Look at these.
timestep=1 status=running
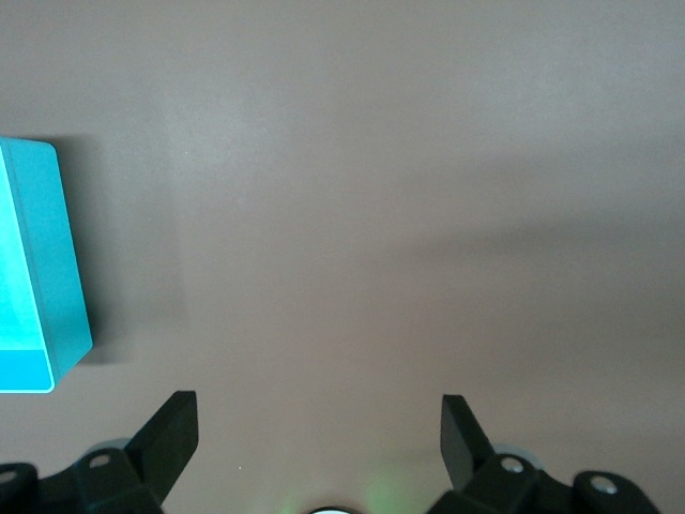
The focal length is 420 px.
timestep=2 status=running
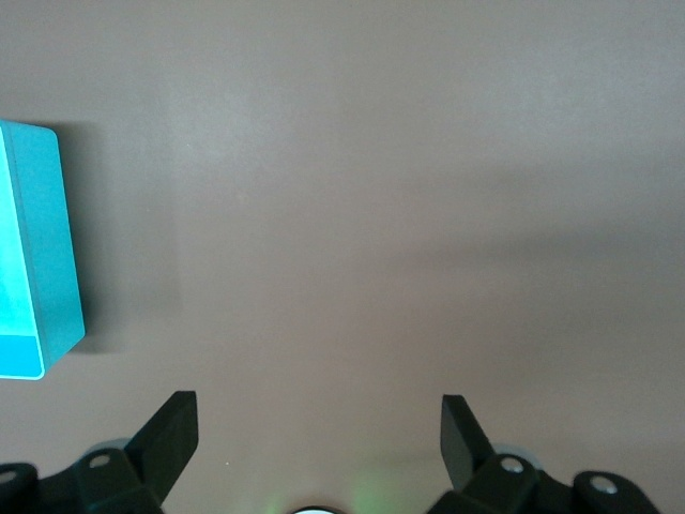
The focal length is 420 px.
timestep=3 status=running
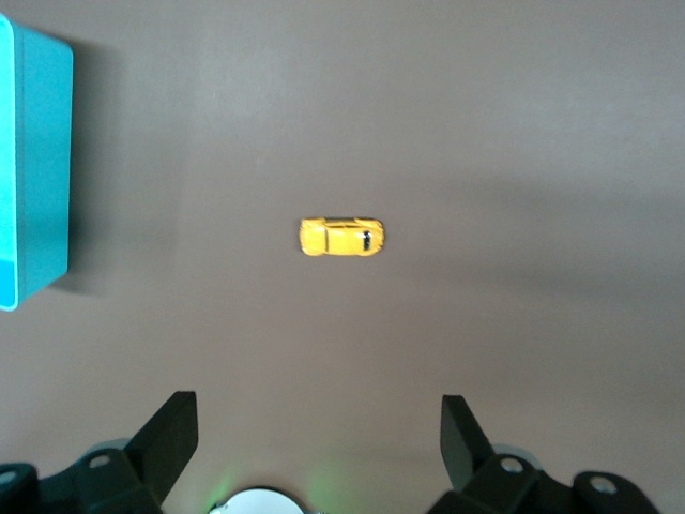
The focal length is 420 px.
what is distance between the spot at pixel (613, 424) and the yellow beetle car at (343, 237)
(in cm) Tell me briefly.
~49.7 centimetres
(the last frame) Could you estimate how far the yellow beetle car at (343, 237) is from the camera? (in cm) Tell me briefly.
Approximately 52.5 centimetres.
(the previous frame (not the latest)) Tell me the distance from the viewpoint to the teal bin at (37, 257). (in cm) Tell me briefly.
51.0 centimetres or so.
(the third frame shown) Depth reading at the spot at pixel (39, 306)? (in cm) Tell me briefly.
The depth is 60.4 centimetres.
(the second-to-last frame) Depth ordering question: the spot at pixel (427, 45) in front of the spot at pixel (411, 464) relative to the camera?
yep
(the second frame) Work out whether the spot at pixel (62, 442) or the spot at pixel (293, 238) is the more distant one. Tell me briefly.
Probably the spot at pixel (62, 442).
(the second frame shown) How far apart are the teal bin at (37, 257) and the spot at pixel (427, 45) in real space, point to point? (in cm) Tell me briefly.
Looks like 54.8 centimetres.
